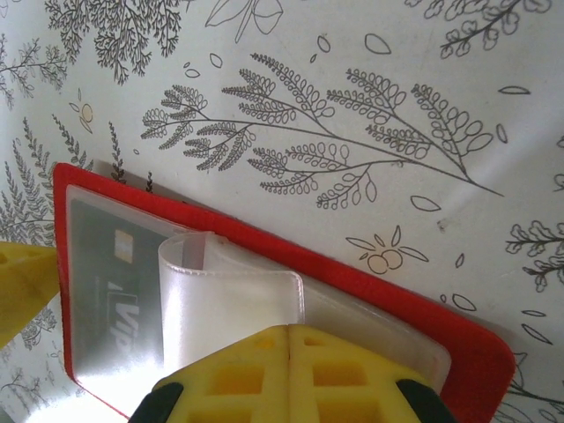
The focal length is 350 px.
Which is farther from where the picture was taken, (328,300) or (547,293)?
(328,300)

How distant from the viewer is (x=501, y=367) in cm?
7.2

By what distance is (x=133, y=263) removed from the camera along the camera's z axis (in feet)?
0.395

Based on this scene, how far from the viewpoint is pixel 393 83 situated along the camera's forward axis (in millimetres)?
76

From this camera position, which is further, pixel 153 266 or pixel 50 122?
pixel 50 122

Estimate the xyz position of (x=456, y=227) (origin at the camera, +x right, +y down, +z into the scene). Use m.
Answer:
(0.037, 0.004, 0.074)

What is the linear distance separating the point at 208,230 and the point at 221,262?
1.3cm

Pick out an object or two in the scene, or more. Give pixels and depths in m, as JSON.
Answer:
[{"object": "holder", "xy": [370, 286], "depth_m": 0.086}]

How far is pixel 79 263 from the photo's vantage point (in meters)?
0.136

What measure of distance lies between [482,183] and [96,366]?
0.529 ft

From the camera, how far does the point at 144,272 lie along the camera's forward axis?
0.389ft

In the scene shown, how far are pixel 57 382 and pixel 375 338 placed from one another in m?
0.213

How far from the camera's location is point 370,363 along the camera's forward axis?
69mm

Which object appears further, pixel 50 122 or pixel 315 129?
pixel 50 122

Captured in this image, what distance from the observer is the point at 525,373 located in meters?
0.072

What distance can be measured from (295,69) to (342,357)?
6.9cm

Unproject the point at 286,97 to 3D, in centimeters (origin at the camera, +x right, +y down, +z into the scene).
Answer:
(0.1, -3.0, 9.0)

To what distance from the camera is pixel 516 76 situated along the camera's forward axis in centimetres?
6.4
